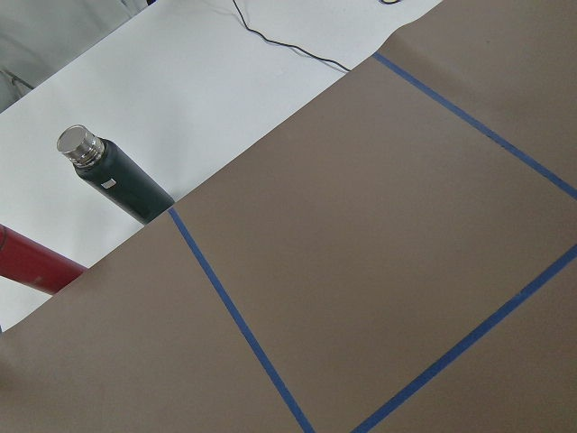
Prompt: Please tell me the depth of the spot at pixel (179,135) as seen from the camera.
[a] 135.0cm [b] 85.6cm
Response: b

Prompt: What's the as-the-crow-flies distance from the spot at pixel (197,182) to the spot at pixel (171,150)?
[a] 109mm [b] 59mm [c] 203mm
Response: a

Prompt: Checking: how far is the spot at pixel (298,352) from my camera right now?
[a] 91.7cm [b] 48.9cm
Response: b

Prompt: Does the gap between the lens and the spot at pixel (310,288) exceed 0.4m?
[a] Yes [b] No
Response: a

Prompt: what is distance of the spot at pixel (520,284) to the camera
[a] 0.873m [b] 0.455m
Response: b

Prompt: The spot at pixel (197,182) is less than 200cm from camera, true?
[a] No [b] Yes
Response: b

